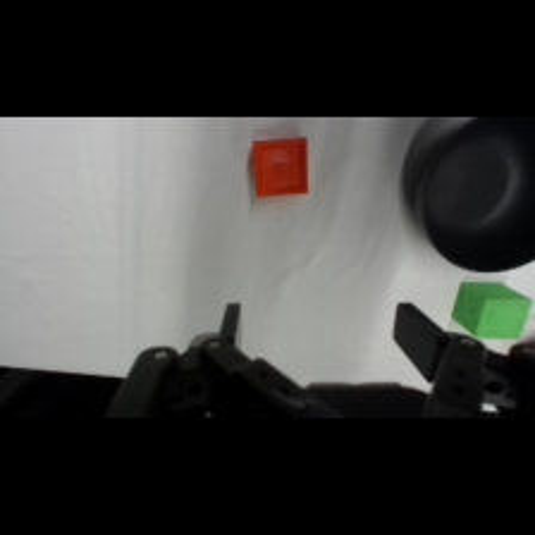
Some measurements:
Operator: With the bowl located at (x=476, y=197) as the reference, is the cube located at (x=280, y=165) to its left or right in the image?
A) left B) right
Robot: A
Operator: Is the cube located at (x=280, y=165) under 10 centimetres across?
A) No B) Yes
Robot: B
